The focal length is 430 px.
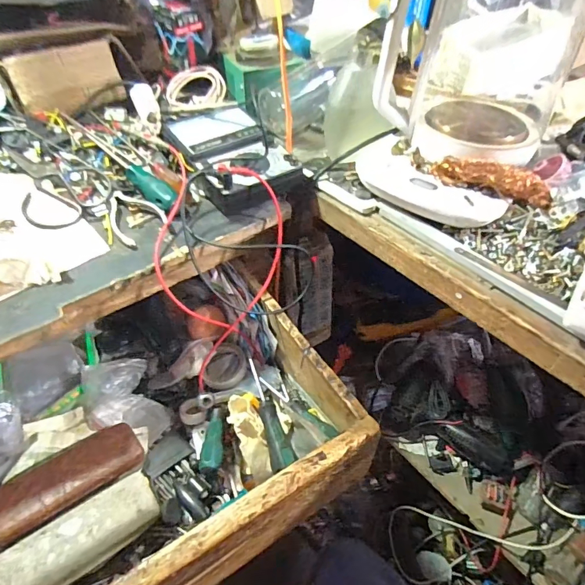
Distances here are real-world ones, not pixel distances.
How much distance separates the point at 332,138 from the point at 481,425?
500mm

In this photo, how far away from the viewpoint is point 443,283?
1.369ft

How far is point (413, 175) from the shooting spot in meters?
0.466

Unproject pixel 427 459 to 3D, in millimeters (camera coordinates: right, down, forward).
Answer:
(214, 265, 677)

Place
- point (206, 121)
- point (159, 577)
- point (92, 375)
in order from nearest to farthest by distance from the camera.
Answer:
point (159, 577) < point (92, 375) < point (206, 121)

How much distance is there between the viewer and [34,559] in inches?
15.14

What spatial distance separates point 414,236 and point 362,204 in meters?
0.074

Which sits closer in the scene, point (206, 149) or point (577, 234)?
point (577, 234)

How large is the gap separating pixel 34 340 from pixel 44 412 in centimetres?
14.2

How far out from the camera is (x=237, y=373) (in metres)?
0.538

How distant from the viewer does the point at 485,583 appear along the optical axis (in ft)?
2.540

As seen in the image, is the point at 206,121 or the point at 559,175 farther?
the point at 206,121

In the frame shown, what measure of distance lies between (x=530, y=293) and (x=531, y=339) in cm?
4.2

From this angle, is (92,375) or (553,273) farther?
(92,375)

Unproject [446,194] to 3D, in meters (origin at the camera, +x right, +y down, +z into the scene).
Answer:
(0.160, -0.102, 0.443)

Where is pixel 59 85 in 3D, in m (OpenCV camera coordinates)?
(-0.327, -0.290, 0.598)

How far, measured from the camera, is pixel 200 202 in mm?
519

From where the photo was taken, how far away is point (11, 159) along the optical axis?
1.866 feet

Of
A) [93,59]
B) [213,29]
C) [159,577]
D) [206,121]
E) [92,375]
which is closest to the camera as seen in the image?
[159,577]

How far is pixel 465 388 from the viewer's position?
0.704 metres

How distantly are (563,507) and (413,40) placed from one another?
2.070 feet

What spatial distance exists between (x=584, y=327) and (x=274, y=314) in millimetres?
302

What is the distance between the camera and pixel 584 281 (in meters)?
0.359
